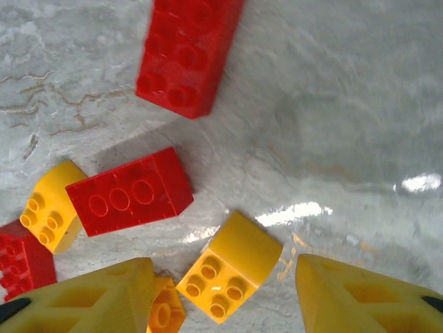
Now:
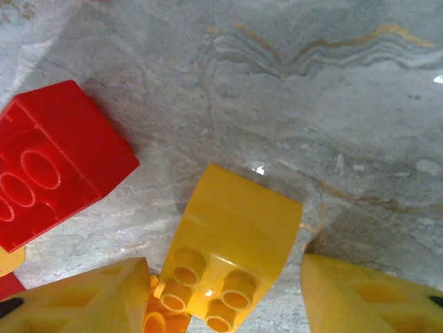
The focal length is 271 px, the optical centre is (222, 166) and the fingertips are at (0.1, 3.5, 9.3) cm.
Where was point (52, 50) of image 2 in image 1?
[163, 126]
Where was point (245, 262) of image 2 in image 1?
[244, 272]
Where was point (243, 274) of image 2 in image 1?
[242, 279]
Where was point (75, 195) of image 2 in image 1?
[156, 211]
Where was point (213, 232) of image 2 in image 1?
[230, 250]
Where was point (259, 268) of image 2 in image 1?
[252, 278]
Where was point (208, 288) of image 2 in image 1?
[217, 284]
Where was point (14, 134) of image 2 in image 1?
[135, 169]
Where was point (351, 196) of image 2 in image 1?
[311, 247]
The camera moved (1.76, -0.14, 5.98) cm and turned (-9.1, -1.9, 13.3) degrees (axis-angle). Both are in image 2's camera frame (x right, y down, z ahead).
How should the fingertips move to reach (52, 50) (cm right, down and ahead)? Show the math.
Match in image 1: (163, 126)
Lens distortion: small
With the camera's turn undone = (163, 126) rotated by (9.1, 1.9, -13.3) degrees = (158, 96)
Disparity in x = 158 - 52 = 106 px
Pixels from centre = 158 - 222 = -64 px
Depth = (focal length * move right - pixels from centre * move ahead) / disparity = (271 * 1.76 - (-64) * 5.98) / 106 = (476.96 - (-382.72)) / 106 = 859.68 / 106 = 8.1 cm
Right of the camera = (x - centre x) * depth / focal length = (52 - 222) * 8.1 / 271 = -5.1 cm
Down from the camera = (y - centre y) * depth / focal length = (50 - 166) * 8.1 / 271 = -3.5 cm
From the fingertips = (right, down, depth) - fingertips = (-5.1, -3.5, 8.1) - (0.1, 3.5, 9.3) = (-5.2, -7.0, -1.2) cm
If I closed now, would that point be between the fingertips? no
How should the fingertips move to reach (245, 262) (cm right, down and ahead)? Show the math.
Match in image 1: (244, 272)
Lens distortion: small
With the camera's turn undone = (244, 272) rotated by (9.1, 1.9, -13.3) degrees = (270, 217)
Disparity in y = 217 - 262 = -45 px
Pixels from centre = 217 - 166 = 51 px
Depth = (focal length * move down - pixels from centre * move ahead) / disparity = (271 * (-0.14) - 51 * 5.98) / (-45) = (-37.94 - 304.98) / (-45) = -342.92 / (-45) = 7.6 cm
Right of the camera = (x - centre x) * depth / focal length = (245 - 222) * 7.6 / 271 = 0.6 cm
Down from the camera = (y - centre y) * depth / focal length = (262 - 166) * 7.6 / 271 = 2.7 cm
From the fingertips = (right, down, depth) - fingertips = (0.6, 2.7, 7.6) - (0.1, 3.5, 9.3) = (0.5, -0.8, -1.7) cm
If I closed now, would that point be between the fingertips? maybe
